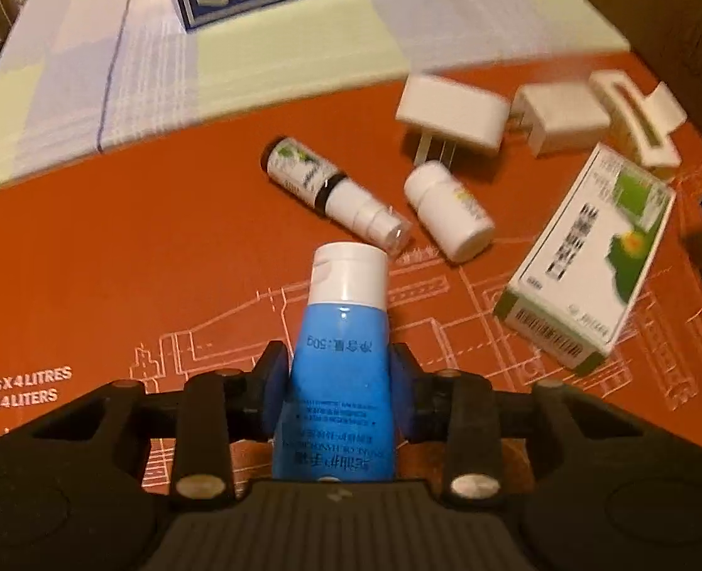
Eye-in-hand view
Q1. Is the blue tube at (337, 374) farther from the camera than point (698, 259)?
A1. No

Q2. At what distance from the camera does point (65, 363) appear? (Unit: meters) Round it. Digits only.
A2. 0.21

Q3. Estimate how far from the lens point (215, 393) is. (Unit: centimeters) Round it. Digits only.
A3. 9

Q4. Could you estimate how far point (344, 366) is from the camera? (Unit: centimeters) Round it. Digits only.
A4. 14

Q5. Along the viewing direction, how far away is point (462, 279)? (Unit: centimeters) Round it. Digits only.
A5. 23

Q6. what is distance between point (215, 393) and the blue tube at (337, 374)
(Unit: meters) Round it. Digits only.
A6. 0.05

